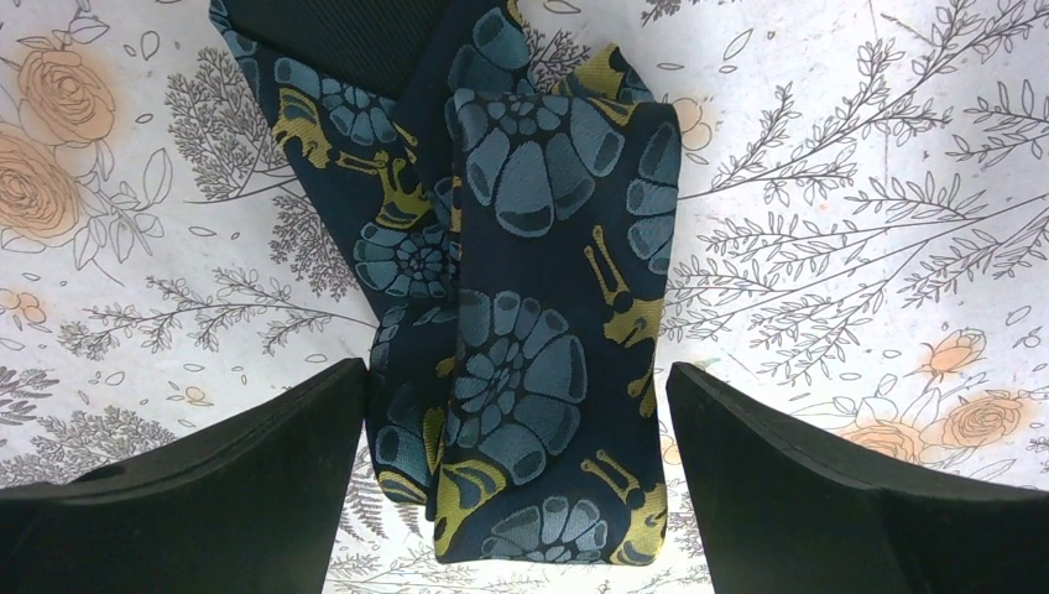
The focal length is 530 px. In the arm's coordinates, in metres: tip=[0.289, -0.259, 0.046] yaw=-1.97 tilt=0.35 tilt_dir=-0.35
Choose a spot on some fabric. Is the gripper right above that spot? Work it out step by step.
Fabric: at (522, 457)
Going straight down, the gripper lands at: (519, 369)
Offset right in the image ≈ 0.002 m
Offset up in the image ≈ -0.009 m
Image right, in the arm's axes = (cos(yaw), sin(yaw)) = (cos(-1.97), sin(-1.97)) = (-0.389, -0.921)
Image up, in the arm's axes = (-sin(yaw), cos(yaw)) = (0.921, -0.389)
Move = offset right * image right + offset up * image up = 0.002 * (-0.389, -0.921) + (-0.009) * (0.921, -0.389) = (-0.009, 0.002) m
Goal = tip + move = (0.289, -0.259) + (-0.009, 0.002) = (0.280, -0.257) m
Distance to move = sqrt((-0.009)^2 + 0.002^2) = 0.009 m
Lined up (within 0.02 m)? 0.009 < 0.02, so yes
